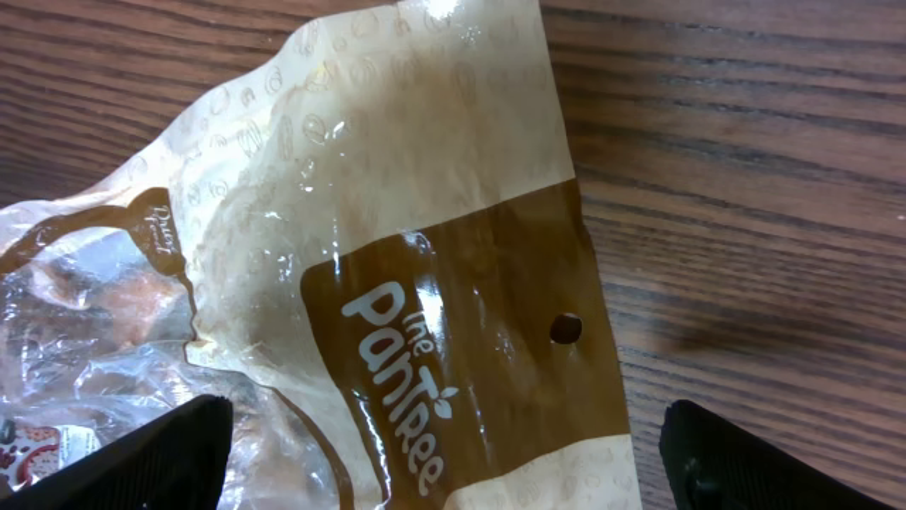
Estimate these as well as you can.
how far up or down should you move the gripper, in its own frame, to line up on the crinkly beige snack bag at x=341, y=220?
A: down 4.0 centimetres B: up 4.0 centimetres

B

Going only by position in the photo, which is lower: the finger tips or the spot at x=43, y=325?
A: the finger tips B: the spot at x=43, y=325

A

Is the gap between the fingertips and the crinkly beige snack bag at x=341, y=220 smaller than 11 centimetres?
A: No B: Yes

B

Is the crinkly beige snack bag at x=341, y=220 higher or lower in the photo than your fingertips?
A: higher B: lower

A

